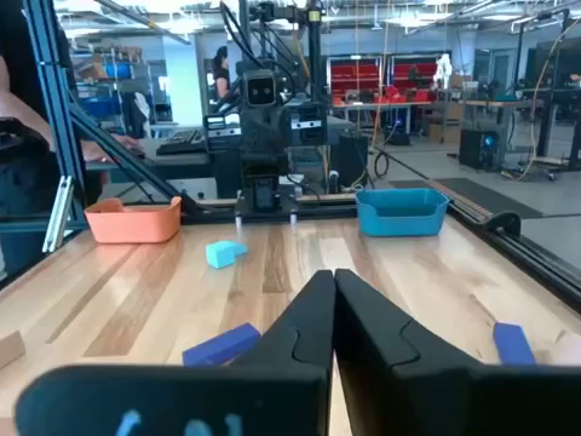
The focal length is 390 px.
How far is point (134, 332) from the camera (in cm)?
43.4
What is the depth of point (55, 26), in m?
0.659
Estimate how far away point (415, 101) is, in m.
4.007
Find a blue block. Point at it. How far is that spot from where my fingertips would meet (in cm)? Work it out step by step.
Where the fingertips would meet: pixel (334, 286), depth ≈ 10.9 cm
Blue block: pixel (513, 349), depth ≈ 36.7 cm
Ahead = object depth − fingertip depth = 36.7 − 10.9 = 25.8 cm
Right of the fingertips ≈ 19.5 cm
Down from the fingertips ≈ 10.4 cm
Straight-line distance = √(ahead² + right² + down²) = √(25.8² + 19.5² + 10.4²) = 34.0 cm
